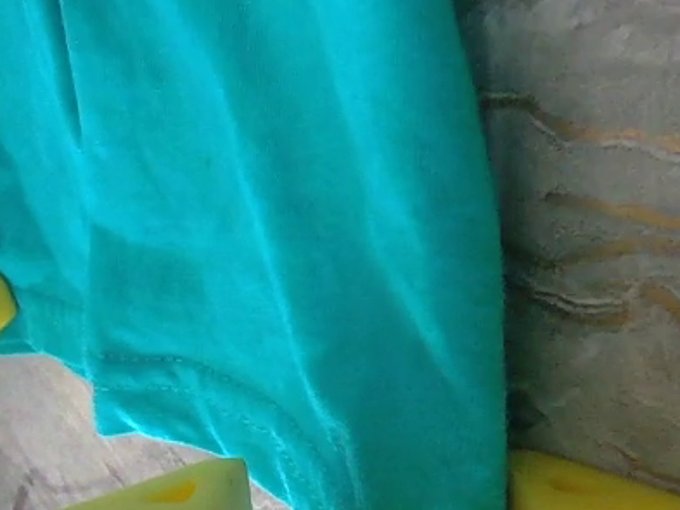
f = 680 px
1. The hem at pixel x=217, y=412 — depth?
approximately 5.3 inches
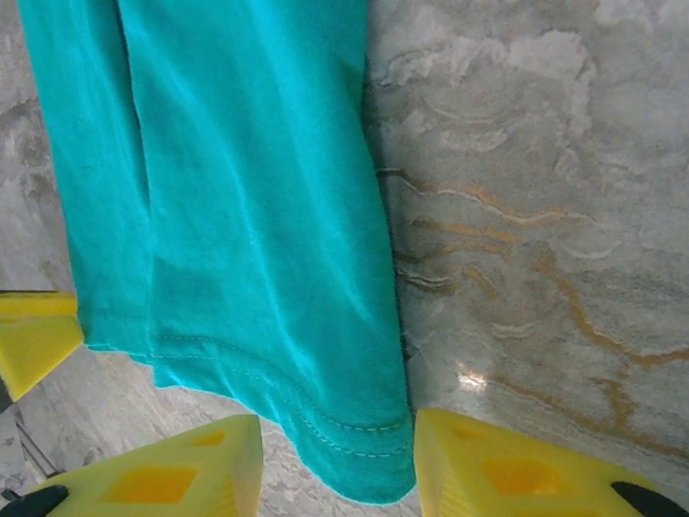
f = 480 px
2. The surface at x=351, y=329 — depth?
approximately 4.2 inches
